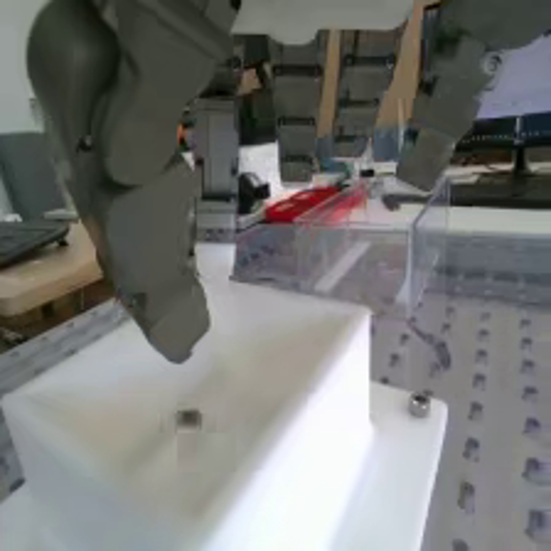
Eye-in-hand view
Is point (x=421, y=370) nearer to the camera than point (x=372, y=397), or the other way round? point (x=372, y=397)
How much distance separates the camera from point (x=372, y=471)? 14.4 cm
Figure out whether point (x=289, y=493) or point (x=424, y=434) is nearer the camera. point (x=289, y=493)
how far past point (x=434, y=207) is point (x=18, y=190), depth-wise 105.7 cm
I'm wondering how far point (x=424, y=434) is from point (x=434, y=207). 21.1 cm
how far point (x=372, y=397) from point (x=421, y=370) 5.2 cm
